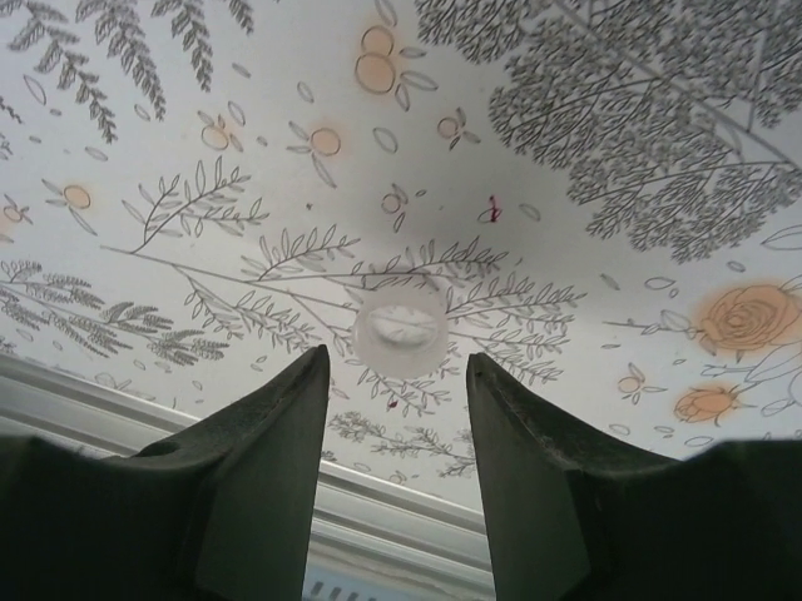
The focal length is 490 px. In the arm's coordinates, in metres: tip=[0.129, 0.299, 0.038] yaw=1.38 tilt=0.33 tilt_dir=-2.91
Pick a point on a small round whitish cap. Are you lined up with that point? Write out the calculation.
Small round whitish cap: pixel (402, 326)
Spot straight below the gripper: (410, 309)
Offset right in the image: about -0.003 m
Offset up in the image: about -0.008 m
Image right, in the arm's axes = (cos(yaw), sin(yaw)) = (cos(1.38), sin(1.38)) = (0.190, 0.982)
Image up, in the arm's axes = (-sin(yaw), cos(yaw)) = (-0.982, 0.190)
Move = offset right * image right + offset up * image up = -0.003 * (0.190, 0.982) + (-0.008) * (-0.982, 0.190) = (0.007, -0.004) m
Goal = tip + move = (0.129, 0.299) + (0.007, -0.004) = (0.136, 0.295) m
Length of the move = sqrt(0.007^2 + (-0.004)^2) = 0.008 m
Lined up (within 0.02 m)? 0.008 < 0.02, so yes
